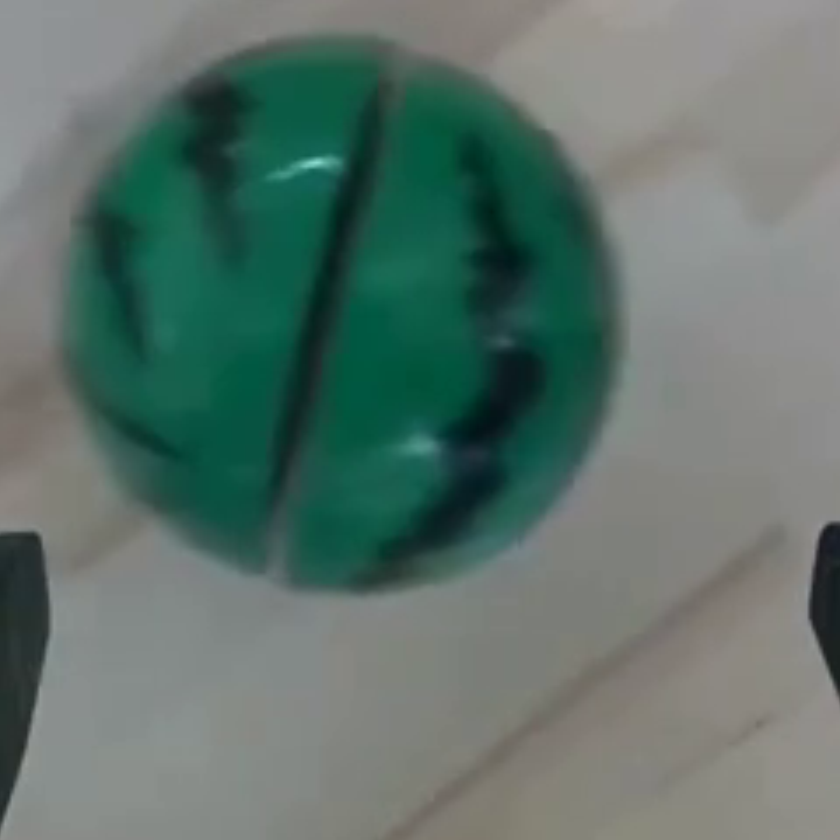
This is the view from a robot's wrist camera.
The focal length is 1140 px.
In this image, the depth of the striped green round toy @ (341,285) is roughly 0.104 metres.
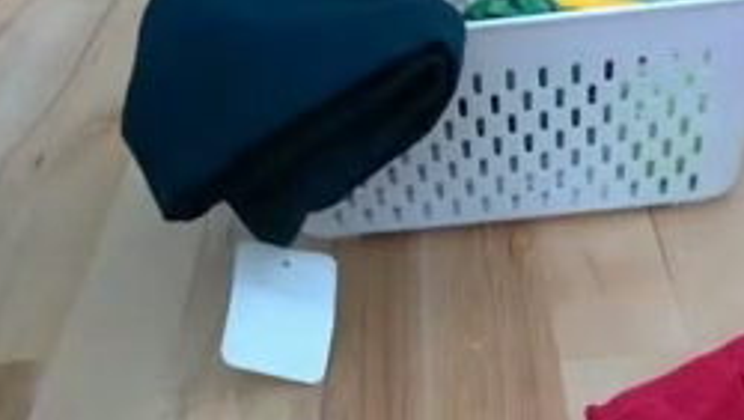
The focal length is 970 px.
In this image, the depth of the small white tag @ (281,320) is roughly 0.323 metres.
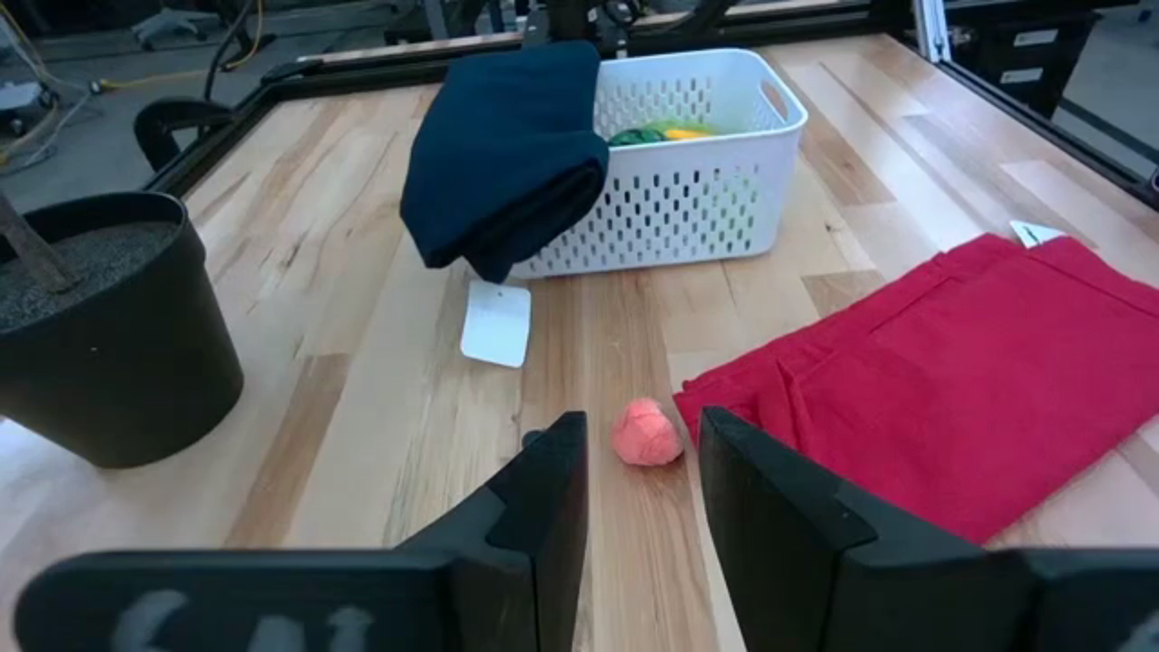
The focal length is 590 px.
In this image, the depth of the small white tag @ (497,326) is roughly 0.324 metres.
